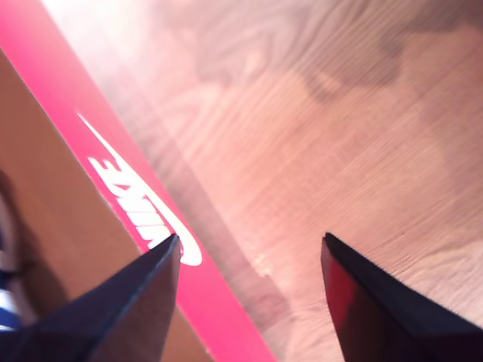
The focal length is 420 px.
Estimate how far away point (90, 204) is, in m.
0.299
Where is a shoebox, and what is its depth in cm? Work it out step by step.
Pixel: (29, 115)
Opposite edges: (15, 221), (133, 143)
Span in the image = sqrt((133 - 15)**2 + (221 - 143)**2) = 141 px
Actual span ~ 10.7 cm
Distance from the camera = focal length * actual span / span in the image = 420 * 10.7 / 141 = 31.9 cm
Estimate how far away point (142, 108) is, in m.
0.294
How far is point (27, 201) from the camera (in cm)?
30.2
